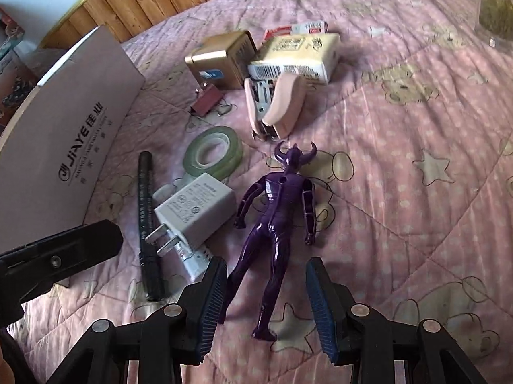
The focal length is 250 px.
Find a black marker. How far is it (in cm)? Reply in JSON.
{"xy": [150, 268], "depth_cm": 14.9}
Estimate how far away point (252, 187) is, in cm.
15.1
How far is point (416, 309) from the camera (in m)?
0.10
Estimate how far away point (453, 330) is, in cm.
8.6
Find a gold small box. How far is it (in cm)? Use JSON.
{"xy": [219, 62], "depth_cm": 19.3}
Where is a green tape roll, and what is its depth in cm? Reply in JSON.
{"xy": [217, 136], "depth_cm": 19.0}
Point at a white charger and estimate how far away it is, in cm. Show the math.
Position in the image: (197, 211)
Edges: (172, 195), (208, 237)
Size in the image = √((208 − 172)² + (237 − 195)²) = 55 px
Physical size ≈ 3.3 cm
Distance from the camera = focal length × physical size / size in the image = 250 × 3.3 / 55 = 15.0 cm
